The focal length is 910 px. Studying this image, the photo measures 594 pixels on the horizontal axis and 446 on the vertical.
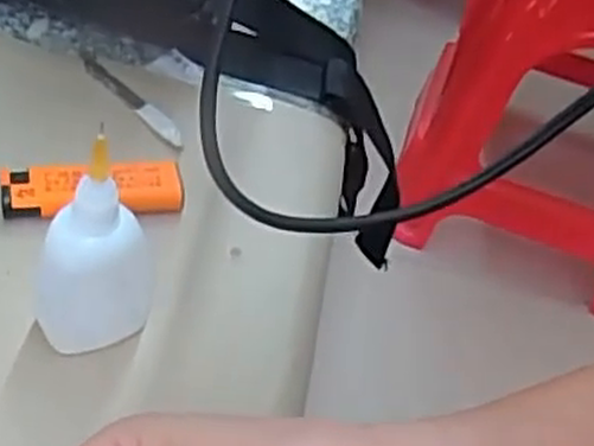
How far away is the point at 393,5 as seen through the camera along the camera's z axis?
1.88 meters

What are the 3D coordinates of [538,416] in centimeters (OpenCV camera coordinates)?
(7.8, 6.4, 32.1)

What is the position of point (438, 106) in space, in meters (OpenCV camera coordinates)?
(0.211, -0.183, 1.463)

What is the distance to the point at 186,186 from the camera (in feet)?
1.34

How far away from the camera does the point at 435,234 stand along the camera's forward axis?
4.729 ft

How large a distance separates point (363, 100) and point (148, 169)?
5.29 inches

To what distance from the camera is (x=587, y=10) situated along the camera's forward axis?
118.9 centimetres

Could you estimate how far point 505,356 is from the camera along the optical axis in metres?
1.50

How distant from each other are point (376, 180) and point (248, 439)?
0.27 meters

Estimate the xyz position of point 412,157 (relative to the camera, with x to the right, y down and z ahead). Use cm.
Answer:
(17.3, -10.5, 147.9)

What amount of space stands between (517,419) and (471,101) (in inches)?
43.81

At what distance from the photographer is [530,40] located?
1284mm

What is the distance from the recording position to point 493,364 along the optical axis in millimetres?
1503

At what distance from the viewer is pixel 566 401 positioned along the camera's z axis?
1.100 feet

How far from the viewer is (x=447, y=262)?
1.46m
